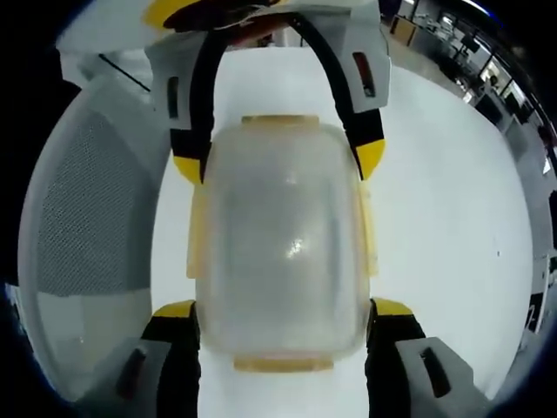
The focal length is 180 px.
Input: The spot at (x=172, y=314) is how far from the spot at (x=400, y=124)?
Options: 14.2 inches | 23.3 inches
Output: 14.2 inches
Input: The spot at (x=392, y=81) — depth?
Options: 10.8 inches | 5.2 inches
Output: 10.8 inches
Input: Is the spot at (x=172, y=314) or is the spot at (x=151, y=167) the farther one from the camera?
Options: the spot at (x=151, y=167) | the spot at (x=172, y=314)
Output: the spot at (x=151, y=167)
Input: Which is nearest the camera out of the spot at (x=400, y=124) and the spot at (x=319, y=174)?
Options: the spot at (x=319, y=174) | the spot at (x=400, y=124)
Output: the spot at (x=319, y=174)
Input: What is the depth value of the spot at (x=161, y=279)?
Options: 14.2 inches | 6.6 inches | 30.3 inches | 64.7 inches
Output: 6.6 inches
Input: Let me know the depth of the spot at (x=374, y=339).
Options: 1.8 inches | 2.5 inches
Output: 2.5 inches
